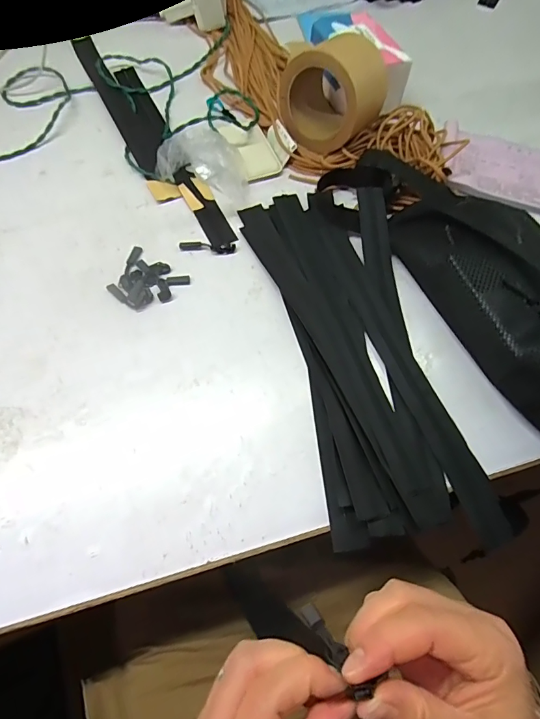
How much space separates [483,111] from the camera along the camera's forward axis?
623 mm

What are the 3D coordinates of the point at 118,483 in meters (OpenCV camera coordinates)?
(-0.126, 0.103, 0.348)

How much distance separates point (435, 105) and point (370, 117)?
21.8 cm

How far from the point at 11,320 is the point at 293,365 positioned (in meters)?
0.279

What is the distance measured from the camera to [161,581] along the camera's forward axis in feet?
1.047

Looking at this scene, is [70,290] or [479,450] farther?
[70,290]

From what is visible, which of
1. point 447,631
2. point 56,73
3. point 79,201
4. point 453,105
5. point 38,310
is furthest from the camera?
point 453,105

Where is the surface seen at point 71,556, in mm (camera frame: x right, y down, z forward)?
(-153, 152, 323)

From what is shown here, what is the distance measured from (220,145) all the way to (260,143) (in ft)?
0.238

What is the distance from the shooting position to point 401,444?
0.369 metres

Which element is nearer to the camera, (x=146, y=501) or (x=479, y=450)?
(x=146, y=501)

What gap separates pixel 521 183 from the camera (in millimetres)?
517

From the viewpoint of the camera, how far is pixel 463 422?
15.25 inches

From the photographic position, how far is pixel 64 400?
1.239ft

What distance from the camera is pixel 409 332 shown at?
0.427m

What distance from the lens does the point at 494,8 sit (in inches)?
28.06

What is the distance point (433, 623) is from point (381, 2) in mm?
890

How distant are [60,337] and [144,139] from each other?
0.930 ft

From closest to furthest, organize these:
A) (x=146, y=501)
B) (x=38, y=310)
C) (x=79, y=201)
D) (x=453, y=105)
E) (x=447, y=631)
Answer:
(x=447, y=631) < (x=146, y=501) < (x=38, y=310) < (x=79, y=201) < (x=453, y=105)

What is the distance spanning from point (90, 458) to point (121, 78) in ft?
1.738

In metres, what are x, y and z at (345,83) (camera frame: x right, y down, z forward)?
(0.080, -0.292, 0.443)

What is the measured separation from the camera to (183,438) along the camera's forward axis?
36.8 centimetres

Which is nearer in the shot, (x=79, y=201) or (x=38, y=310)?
(x=38, y=310)
